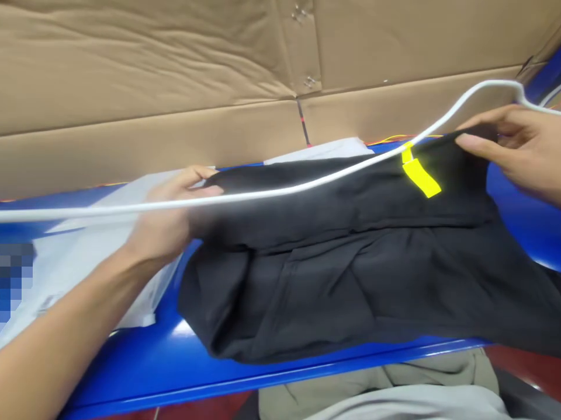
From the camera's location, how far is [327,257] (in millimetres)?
182

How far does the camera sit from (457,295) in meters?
0.130

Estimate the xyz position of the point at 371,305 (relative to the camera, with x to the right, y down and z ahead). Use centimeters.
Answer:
(7.6, 10.7, 14.2)

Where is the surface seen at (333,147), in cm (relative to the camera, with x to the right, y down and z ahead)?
(9.7, -15.2, 32.1)

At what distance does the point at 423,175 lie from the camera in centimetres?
11.1

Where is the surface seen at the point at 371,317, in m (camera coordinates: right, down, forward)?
(0.071, 0.113, 0.132)

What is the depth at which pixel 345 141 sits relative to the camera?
32.1 centimetres

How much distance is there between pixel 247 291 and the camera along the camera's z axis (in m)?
0.182

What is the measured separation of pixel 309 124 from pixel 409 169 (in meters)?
0.269

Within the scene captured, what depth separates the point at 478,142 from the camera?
0.471 ft

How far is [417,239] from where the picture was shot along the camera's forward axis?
173mm

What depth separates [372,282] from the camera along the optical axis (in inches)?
6.12

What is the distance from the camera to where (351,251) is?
0.593ft
